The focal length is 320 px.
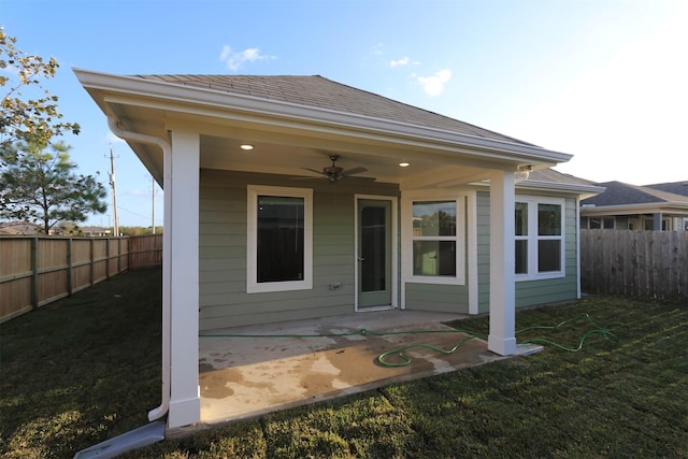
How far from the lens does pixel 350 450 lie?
7.09 ft

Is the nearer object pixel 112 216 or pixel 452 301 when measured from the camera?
pixel 452 301

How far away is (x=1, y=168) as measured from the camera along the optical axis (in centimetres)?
909

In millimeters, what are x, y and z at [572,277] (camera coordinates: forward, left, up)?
(6988, -4961, -1051)

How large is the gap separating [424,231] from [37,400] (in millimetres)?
5469

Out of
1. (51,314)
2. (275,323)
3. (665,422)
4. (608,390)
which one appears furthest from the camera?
(51,314)

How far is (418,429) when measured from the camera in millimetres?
2379

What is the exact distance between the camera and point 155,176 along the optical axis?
210 inches

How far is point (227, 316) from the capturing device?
190 inches

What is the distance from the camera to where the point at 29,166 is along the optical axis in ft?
34.7

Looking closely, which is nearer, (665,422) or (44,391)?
(665,422)

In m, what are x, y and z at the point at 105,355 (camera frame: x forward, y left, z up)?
(3.90, 2.89, -1.53)

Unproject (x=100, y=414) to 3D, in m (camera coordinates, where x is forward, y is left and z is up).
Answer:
(2.58, 1.95, -1.48)

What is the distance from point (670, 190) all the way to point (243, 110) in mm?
20451

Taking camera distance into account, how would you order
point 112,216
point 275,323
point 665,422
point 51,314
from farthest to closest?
point 112,216 → point 51,314 → point 275,323 → point 665,422

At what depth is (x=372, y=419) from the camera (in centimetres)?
248

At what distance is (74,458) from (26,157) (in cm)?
1244

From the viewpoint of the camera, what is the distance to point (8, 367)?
140 inches

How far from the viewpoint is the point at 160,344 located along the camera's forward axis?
4.30m

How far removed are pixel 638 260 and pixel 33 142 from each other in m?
14.2

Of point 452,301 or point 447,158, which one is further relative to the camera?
point 452,301

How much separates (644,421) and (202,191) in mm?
5335

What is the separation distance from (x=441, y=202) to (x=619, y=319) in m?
3.55
